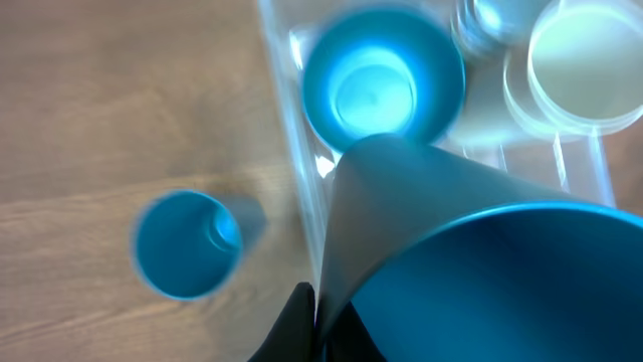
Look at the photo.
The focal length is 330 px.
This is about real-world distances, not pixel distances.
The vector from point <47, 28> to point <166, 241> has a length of 37.0 centimeters.
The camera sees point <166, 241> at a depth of 31.7 centimeters.
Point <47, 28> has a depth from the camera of 44.1 centimeters.
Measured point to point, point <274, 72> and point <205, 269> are 26.2 centimeters apart.
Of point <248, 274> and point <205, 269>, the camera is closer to point <205, 269>.
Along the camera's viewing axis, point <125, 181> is 43.8 centimeters out.
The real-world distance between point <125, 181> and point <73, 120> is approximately 11.0 centimeters.
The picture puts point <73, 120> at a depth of 44.0 centimeters.
